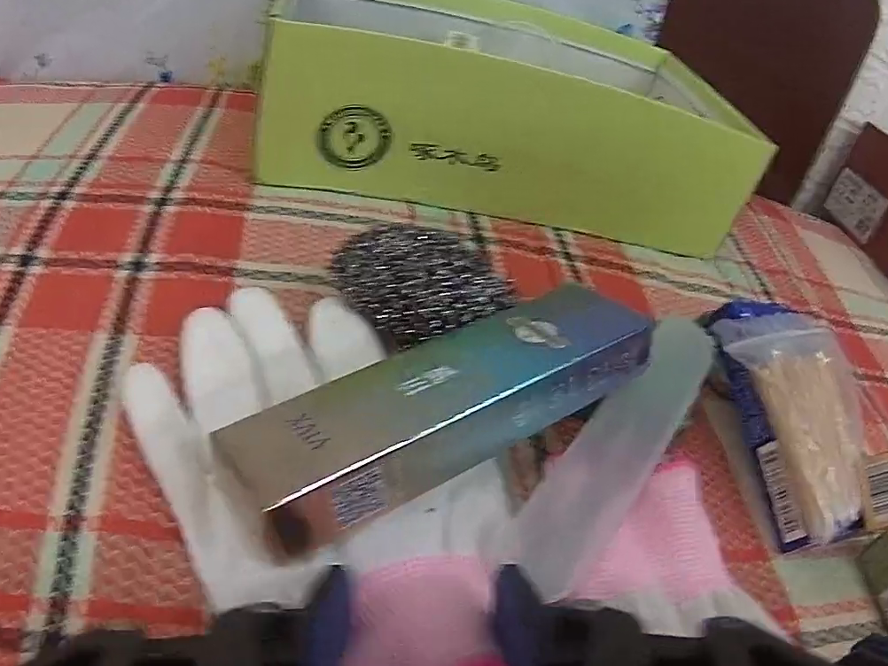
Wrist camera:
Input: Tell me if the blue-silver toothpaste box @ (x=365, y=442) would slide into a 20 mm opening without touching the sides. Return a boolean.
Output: false
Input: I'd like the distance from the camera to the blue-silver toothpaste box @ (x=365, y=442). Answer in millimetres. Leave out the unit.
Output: 173
